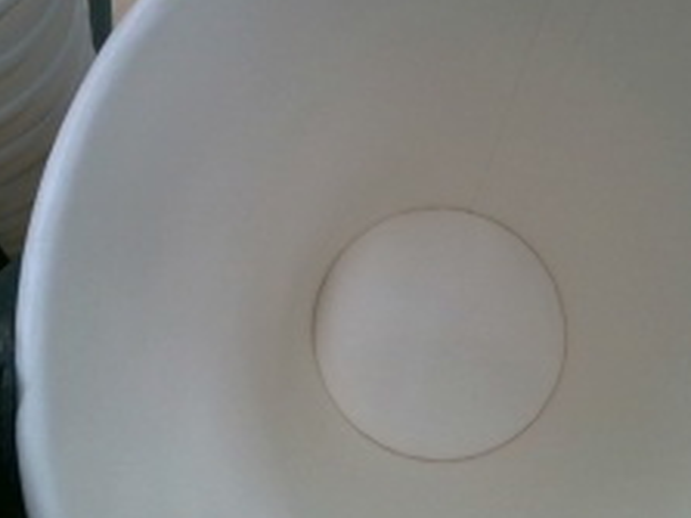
Where along the depth axis is the point at (10, 206), counting from the camera (m)? Round it. around 0.17 m
From this vantage point, how far off is the point at (1, 138) (m)? Round it. around 0.15 m
Depth to the point at (79, 54), please. Report lengths in m. Round it. around 0.17 m
Camera distance of the point at (7, 240) (m)? Round it. around 0.18 m
